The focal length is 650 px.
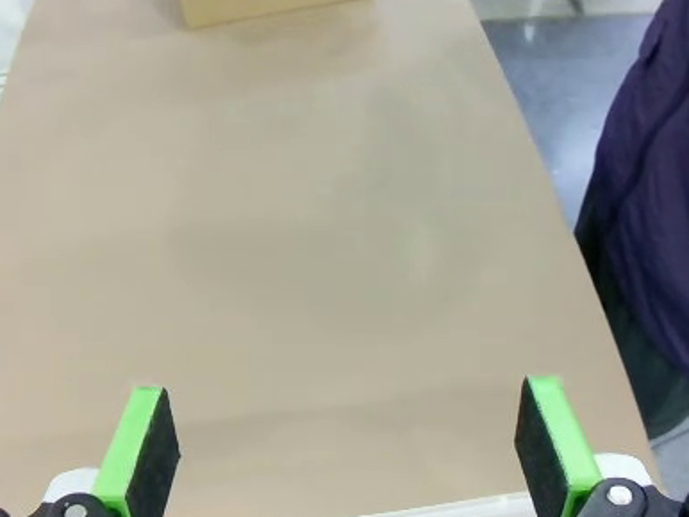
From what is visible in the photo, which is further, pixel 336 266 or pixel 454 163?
pixel 454 163

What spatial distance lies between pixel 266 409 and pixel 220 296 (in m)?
0.111

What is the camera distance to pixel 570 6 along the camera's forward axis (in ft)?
7.273

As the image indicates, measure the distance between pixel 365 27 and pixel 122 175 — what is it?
0.335 metres

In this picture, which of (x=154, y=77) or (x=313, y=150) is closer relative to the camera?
(x=313, y=150)

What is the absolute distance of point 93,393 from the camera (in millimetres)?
501

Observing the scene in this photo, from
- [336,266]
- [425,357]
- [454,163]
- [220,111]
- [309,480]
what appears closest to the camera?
[309,480]

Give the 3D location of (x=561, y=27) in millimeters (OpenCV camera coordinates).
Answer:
(784, -820, 2145)

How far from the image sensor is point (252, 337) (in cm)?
52.6

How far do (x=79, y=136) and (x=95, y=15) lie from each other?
234 mm

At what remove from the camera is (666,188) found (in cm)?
58.6

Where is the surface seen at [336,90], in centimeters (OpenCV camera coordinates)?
(-0.8, -18.1, 68.2)

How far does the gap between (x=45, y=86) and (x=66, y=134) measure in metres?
0.102

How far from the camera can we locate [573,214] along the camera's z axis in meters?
1.690

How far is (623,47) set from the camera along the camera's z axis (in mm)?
2076

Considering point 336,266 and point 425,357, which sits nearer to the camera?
point 425,357

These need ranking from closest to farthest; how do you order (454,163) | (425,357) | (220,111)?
(425,357), (454,163), (220,111)

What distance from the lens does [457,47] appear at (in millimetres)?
716

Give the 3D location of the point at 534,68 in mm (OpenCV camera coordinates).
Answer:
(632, -621, 2024)

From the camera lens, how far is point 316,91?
2.235 feet

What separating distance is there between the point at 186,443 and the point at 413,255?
24.6cm

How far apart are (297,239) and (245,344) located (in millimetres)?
110

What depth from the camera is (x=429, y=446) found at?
0.470 m
